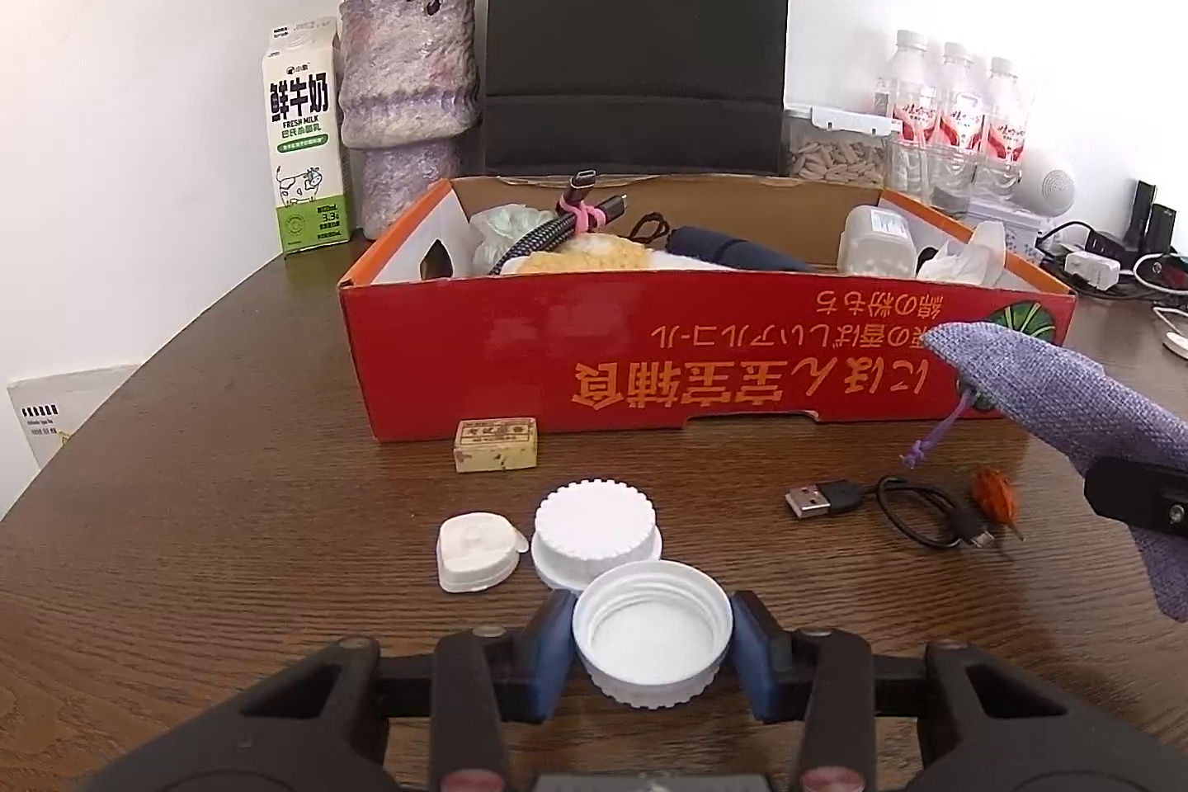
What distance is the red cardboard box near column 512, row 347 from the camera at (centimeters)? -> 22.3 cm
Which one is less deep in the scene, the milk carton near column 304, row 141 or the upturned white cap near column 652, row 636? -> the upturned white cap
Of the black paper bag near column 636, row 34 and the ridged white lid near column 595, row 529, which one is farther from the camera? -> the black paper bag
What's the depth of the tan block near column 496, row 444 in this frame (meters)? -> 0.226 m
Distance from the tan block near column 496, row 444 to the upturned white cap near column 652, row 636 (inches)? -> 4.4 in
